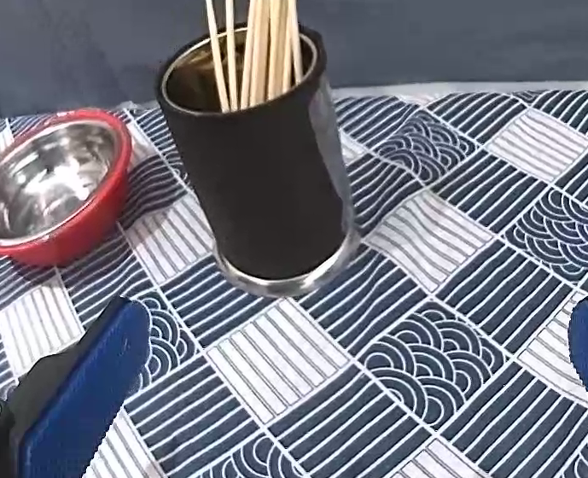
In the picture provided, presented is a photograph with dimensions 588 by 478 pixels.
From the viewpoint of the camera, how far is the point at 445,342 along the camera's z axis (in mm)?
340

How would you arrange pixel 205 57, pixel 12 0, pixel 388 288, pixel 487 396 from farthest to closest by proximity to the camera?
1. pixel 12 0
2. pixel 388 288
3. pixel 205 57
4. pixel 487 396

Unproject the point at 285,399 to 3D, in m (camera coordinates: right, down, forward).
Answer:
(-0.007, 0.107, 0.338)

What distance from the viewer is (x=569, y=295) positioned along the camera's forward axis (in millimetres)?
338

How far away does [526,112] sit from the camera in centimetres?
46.1

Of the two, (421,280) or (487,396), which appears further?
(421,280)

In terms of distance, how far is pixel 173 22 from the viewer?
49.4cm

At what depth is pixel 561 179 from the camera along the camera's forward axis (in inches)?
15.86

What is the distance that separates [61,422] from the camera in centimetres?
8.3

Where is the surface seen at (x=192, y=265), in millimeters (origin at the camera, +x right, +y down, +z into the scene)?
(-83, 23, 427)

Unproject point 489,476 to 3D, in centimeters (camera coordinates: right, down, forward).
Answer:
(11.0, 14.6, 27.6)

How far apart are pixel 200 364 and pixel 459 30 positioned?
1.214 feet

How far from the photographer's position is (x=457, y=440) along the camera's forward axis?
0.30 meters

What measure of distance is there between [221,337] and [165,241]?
0.374 feet

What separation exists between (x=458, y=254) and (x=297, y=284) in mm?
122

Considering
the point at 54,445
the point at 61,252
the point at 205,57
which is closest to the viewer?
the point at 54,445

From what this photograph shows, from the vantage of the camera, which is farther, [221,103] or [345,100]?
[345,100]

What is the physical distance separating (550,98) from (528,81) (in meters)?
0.03

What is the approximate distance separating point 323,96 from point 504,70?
275 millimetres

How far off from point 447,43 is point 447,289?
24.6cm

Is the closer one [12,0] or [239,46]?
[239,46]

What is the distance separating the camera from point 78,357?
0.311ft

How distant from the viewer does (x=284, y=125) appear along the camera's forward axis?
0.943ft
